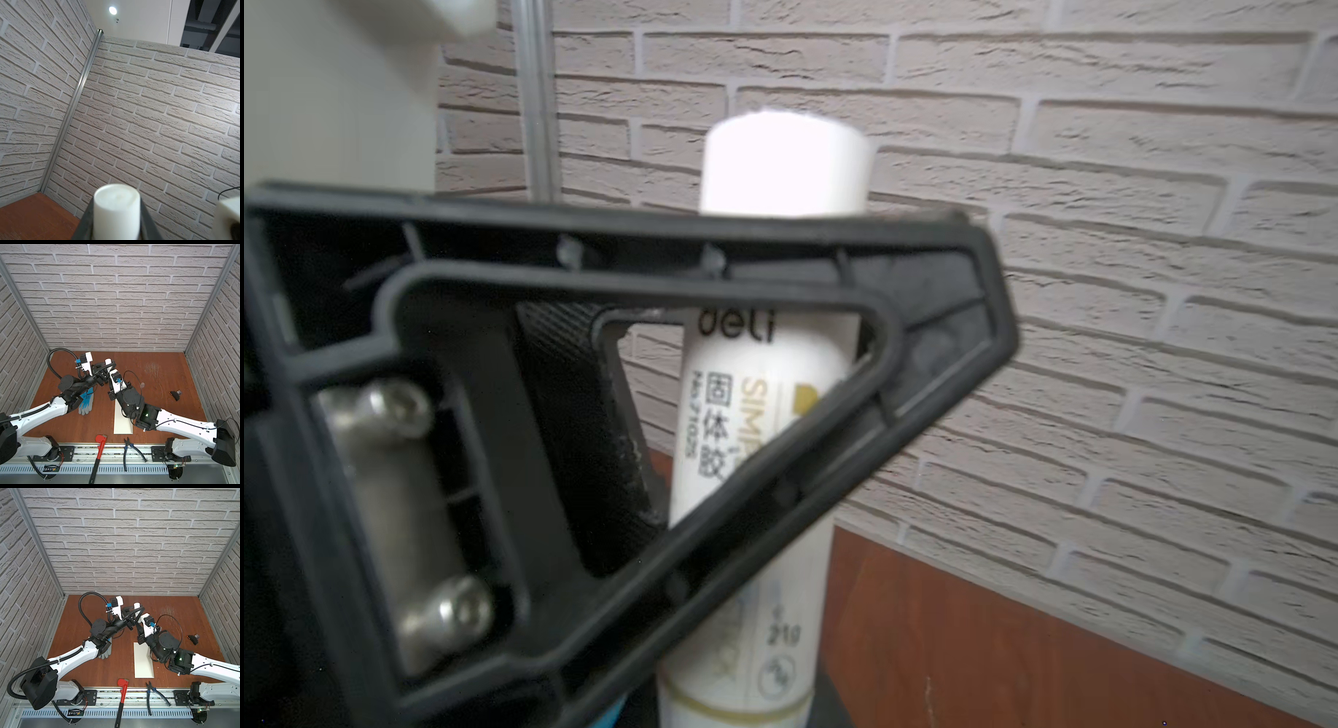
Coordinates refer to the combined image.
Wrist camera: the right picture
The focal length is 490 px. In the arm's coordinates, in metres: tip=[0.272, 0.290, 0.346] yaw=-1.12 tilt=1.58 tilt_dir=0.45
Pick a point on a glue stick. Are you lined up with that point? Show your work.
Glue stick: pixel (734, 383)
Spot straight below the gripper: (724, 680)
Offset right in the image ≈ -0.002 m
Offset up in the image ≈ -0.005 m (as if seen from straight overhead; perspective puts the point's pixel above the landing spot)
Image right, in the arm's axes = (cos(yaw), sin(yaw)) = (cos(-1.12), sin(-1.12)) = (0.436, -0.900)
Image up, in the arm's axes = (-sin(yaw), cos(yaw)) = (0.900, 0.436)
Move = offset right * image right + offset up * image up = -0.002 * (0.436, -0.900) + (-0.005) * (0.900, 0.436) = (-0.005, 0.000) m
Target = tip + move = (0.272, 0.290) + (-0.005, 0.000) = (0.267, 0.290) m
Length of the move = sqrt((-0.005)^2 + 0.000^2) = 0.005 m
Lined up (within 0.02 m)? 0.005 < 0.02, so yes
